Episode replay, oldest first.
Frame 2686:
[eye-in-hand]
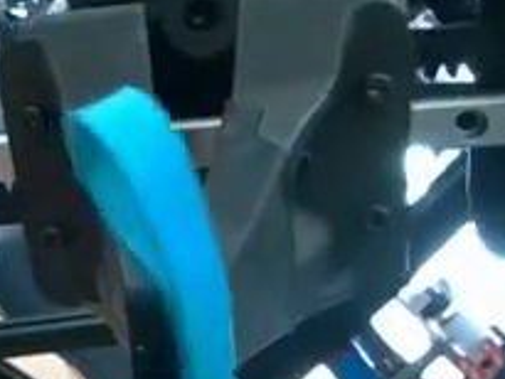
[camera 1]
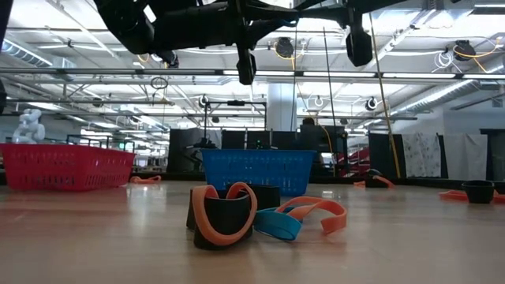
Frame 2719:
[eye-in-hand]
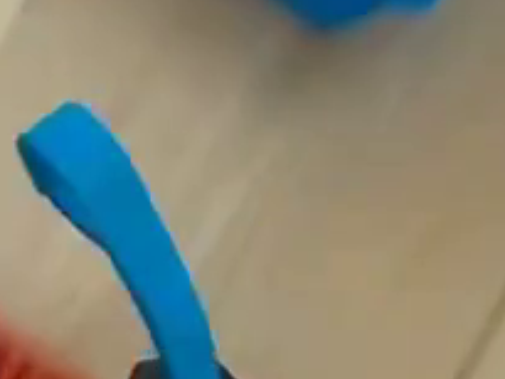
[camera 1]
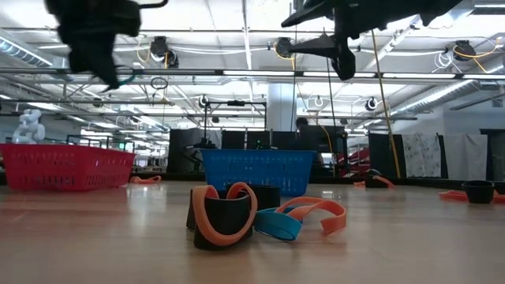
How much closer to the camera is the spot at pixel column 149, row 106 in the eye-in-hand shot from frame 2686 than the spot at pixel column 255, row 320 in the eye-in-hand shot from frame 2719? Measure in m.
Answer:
0.177 metres.
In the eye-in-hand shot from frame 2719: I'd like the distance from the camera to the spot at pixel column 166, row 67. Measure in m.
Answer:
0.268 metres.
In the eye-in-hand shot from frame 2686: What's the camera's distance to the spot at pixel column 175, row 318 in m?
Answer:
0.083 metres.
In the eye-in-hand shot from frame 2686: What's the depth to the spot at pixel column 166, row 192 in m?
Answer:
0.082 metres.
